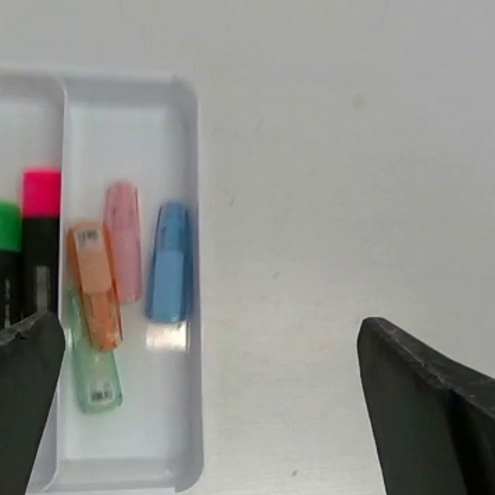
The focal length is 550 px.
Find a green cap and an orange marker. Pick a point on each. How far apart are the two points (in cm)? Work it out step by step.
Green cap: at (2, 216), depth ~ 34.9 cm
Orange marker: at (91, 255), depth ~ 35.4 cm
Difference across the image ~ 6.1 cm
Depth difference = 35.4 - 34.9 = 0.5 cm
Distance = sqrt(difference across the image**2 + depth difference**2) = sqrt(6.1**2 + 0.5**2) = 6.1 cm
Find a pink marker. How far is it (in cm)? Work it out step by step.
Pixel: (121, 198)
Edge pixels: (119, 181), (128, 302)
Apparent size = sqrt((128 - 119)**2 + (302 - 181)**2) = 121 px
Physical size ~ 8.6 cm
Depth = focal length * physical size / apparent size = 550 * 8.6 / 121 = 39.1 cm
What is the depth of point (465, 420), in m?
0.083
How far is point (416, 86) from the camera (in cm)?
46.1
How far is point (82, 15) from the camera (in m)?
0.416
